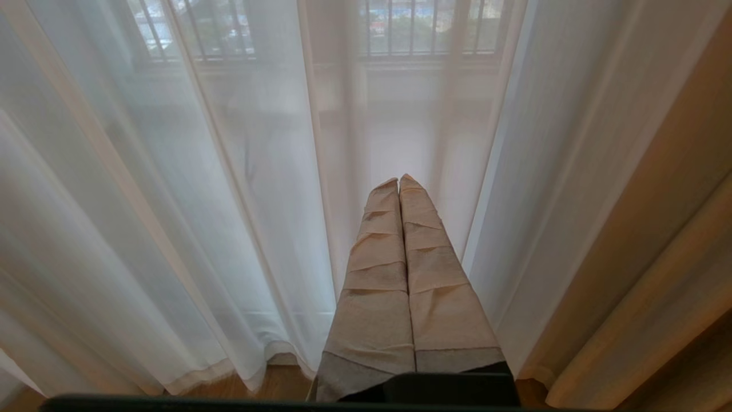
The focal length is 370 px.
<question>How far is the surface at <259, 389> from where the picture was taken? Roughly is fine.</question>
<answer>I'd estimate 1.29 m.</answer>
